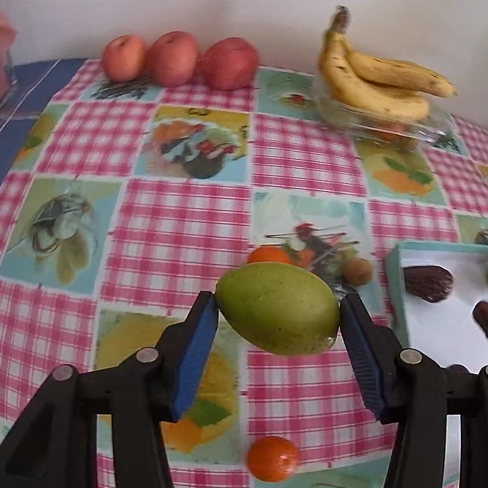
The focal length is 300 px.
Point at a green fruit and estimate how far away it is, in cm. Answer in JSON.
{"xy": [282, 307], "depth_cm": 10.1}
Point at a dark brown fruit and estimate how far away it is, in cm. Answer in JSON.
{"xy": [430, 284], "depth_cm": 24.1}
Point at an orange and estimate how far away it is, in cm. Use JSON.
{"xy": [274, 457], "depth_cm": 14.9}
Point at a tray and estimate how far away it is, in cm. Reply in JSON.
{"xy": [444, 330], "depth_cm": 24.6}
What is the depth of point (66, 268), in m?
0.212
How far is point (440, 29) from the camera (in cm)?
36.2
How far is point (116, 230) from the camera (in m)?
0.242
